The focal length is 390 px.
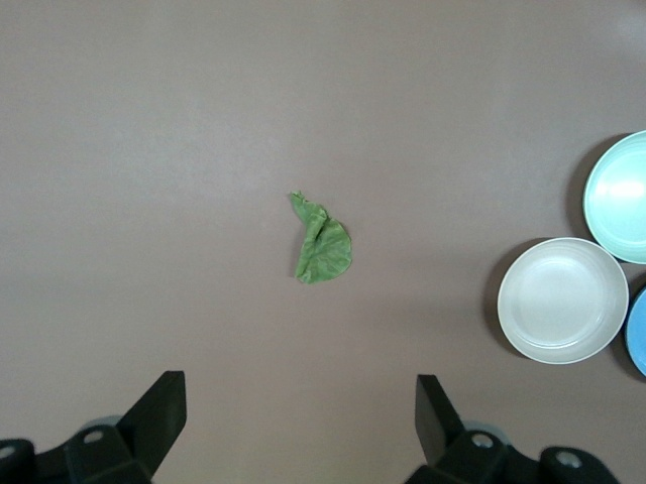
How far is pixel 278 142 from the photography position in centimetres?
59.9

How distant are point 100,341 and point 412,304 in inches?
20.21

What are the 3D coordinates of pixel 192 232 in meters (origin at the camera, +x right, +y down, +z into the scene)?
(-0.211, -0.022, 0.617)

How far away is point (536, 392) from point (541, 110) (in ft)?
1.47

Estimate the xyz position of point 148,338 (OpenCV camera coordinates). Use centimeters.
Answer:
(-29.0, 15.1, 63.7)

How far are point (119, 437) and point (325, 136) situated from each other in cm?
54.1

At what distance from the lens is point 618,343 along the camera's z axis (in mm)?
623

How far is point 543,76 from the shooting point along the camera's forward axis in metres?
0.58

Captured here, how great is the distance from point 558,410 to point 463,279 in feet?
0.90

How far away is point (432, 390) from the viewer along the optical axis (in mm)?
134

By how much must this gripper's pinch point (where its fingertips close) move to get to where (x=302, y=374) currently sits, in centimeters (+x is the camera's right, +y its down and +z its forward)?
(-2.9, 14.8, 47.5)

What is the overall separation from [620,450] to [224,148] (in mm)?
808

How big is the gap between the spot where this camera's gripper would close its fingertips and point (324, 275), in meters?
0.45

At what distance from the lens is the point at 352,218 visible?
610mm

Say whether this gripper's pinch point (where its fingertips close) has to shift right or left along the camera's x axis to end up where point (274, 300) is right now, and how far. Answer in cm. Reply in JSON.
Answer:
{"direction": "left", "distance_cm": 7.3}

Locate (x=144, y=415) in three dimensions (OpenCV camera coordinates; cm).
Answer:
(-5.5, 5.1, 11.7)

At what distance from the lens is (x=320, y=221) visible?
1.949 ft

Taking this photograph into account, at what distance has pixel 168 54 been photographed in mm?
587

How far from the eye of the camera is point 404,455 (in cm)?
65.1

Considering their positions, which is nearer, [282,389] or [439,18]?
[439,18]

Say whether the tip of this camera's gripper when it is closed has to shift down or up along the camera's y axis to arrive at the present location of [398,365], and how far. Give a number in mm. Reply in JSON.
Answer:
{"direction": "down", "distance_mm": 131}

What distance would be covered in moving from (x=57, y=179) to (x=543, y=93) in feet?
2.50

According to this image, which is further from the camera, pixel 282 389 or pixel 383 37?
pixel 282 389

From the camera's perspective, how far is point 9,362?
64.6 centimetres
